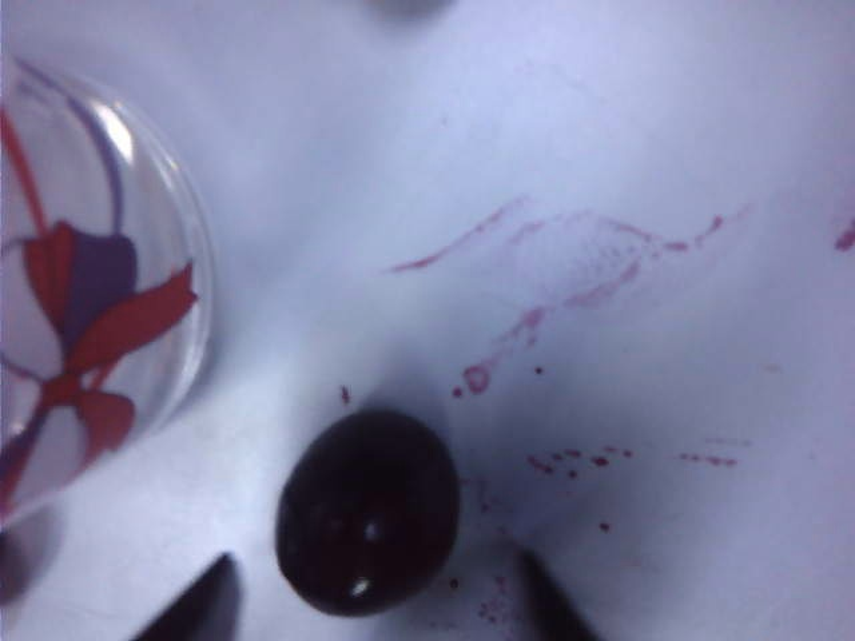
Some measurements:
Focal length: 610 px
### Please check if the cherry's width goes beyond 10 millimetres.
Yep

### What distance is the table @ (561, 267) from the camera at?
96 millimetres

